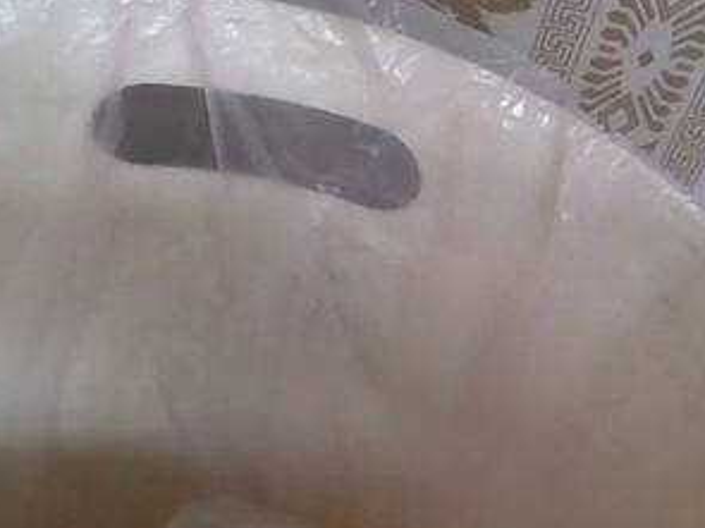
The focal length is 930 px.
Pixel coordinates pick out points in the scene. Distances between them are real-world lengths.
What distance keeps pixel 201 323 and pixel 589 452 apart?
12.9 centimetres

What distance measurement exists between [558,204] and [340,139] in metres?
0.061

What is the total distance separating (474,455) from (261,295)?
0.083 metres

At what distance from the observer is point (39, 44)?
0.226 meters

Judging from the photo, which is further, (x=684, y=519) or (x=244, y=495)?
(x=244, y=495)

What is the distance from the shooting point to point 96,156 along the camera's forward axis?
0.256 m

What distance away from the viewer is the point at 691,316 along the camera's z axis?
0.204 m

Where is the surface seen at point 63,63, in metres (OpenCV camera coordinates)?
(-0.071, -0.049, 0.232)

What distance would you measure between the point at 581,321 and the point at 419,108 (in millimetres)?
68

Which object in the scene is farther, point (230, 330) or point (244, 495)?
point (244, 495)

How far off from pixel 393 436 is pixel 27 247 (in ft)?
0.433

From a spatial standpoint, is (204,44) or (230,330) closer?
(204,44)

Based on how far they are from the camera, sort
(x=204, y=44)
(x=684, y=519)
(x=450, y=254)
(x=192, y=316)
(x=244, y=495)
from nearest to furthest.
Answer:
(x=684, y=519), (x=204, y=44), (x=450, y=254), (x=192, y=316), (x=244, y=495)

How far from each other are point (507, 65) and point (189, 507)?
207mm

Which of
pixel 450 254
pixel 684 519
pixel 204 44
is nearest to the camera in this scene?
pixel 684 519

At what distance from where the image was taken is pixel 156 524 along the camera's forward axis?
37.1cm

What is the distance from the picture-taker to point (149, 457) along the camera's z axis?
34.9 centimetres

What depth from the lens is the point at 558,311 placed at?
240mm

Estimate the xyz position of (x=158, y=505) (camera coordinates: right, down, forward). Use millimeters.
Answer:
(-77, 96, 366)

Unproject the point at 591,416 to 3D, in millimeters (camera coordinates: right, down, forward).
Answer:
(62, 40, 241)

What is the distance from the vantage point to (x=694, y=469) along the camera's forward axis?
20.9cm

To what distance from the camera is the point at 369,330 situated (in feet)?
0.953

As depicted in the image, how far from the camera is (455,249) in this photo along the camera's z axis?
258 mm
